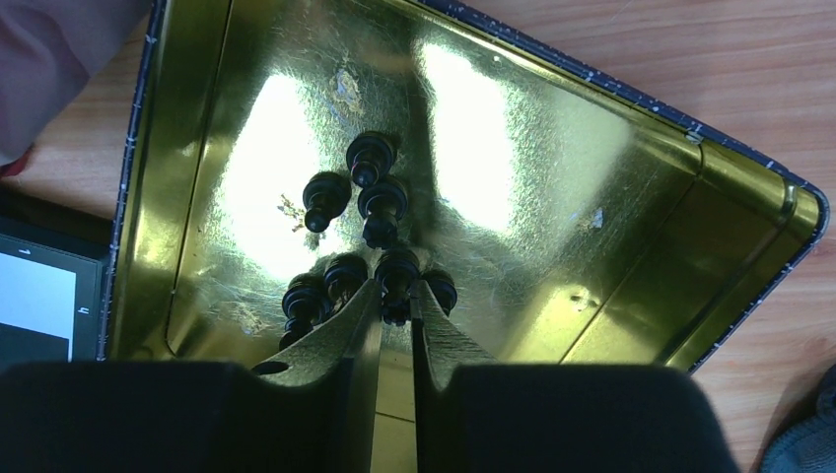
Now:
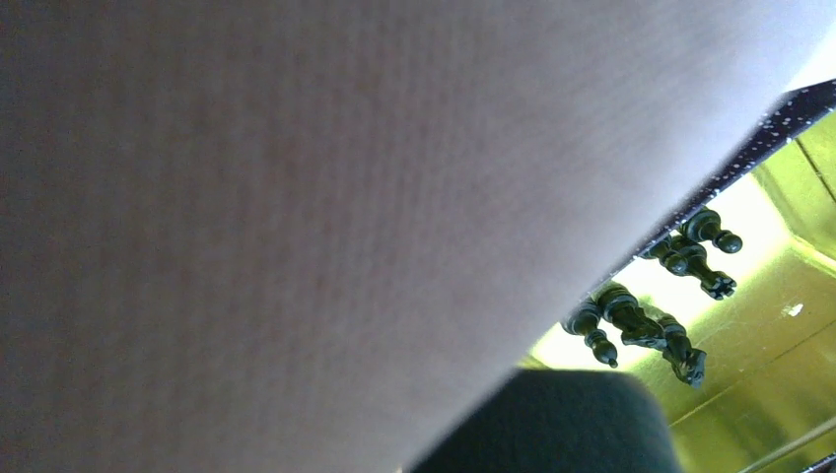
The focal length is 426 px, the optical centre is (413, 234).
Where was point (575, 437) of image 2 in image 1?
on the gripper
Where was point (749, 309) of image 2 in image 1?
[536, 236]
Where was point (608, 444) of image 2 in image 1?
on the gripper
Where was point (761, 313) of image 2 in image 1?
[557, 236]
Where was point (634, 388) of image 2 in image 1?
on the gripper
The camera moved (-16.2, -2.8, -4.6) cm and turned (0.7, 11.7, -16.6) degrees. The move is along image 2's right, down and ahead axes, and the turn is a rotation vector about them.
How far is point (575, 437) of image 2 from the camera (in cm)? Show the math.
Same point in image 1: it moves with the camera, so can't triangulate
Depth by eye ~ 3.0 cm
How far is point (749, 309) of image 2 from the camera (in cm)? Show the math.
Same point in image 1: (536, 236)
Lens distortion: small
With the camera's turn undone = (536, 236) rotated by (-0.7, -11.7, 16.6) degrees = (441, 263)
Disparity in x = 441 - 749 = -308 px
Pixels from centre = 441 - 413 = 28 px
Depth = (focal length * move right - pixels from centre * move ahead) / disparity = (426 * (-16.2) - 28 * (-4.6)) / (-308) = (-6901.2 - (-128.8)) / (-308) = -6772.4 / (-308) = 22.0 cm
